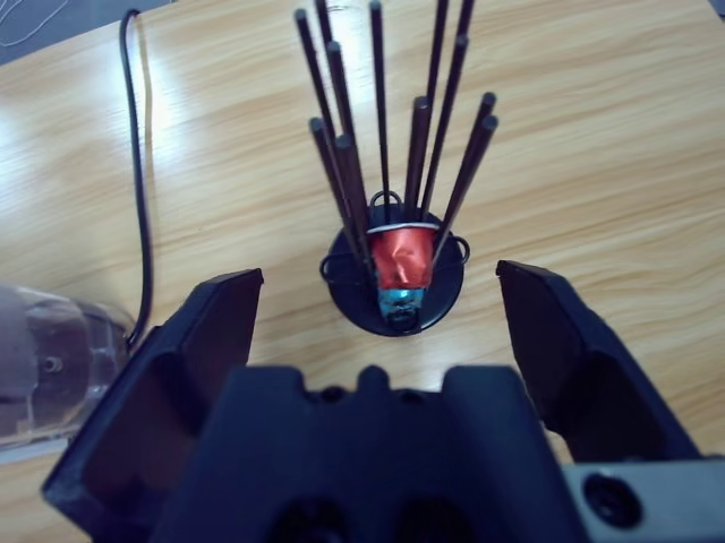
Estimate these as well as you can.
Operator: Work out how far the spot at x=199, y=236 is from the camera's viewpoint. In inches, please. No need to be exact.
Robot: About 11 in.
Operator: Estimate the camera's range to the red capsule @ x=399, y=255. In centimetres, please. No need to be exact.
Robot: About 17 cm.
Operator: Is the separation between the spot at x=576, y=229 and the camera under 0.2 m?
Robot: No.
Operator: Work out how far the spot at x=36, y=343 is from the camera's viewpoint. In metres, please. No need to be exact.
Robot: About 0.19 m.
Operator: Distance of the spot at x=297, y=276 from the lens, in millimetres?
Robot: About 279 mm.
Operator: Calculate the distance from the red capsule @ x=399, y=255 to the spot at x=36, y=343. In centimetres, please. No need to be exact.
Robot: About 21 cm.
